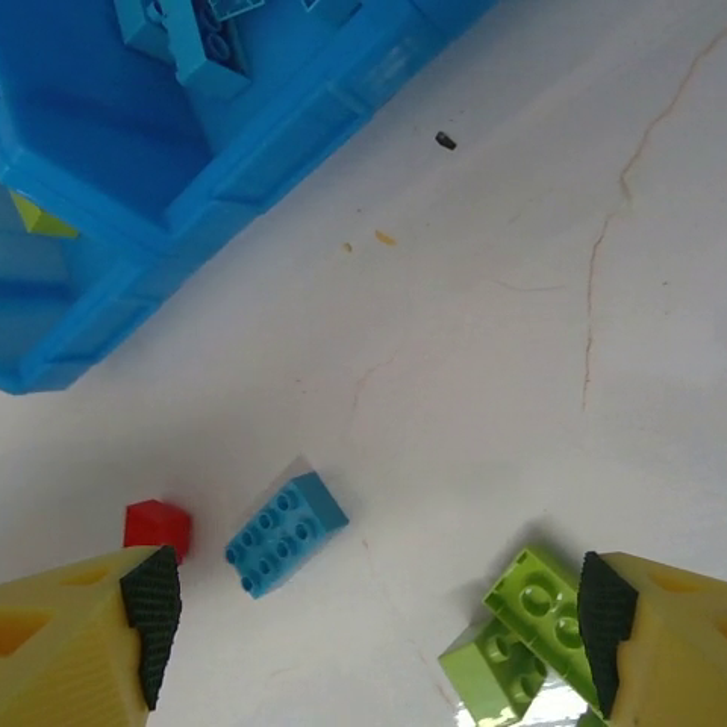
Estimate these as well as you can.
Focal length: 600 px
If a tape measure were stretched from the lime green brick at 492,673 to the blue lego at 302,518, which way would it unroll in the image, right or left?
1: right
2: left
2
Quick one, camera's view: which side of the lime green brick at 492,673 is farther from the gripper, left or right?
1: left
2: right
2
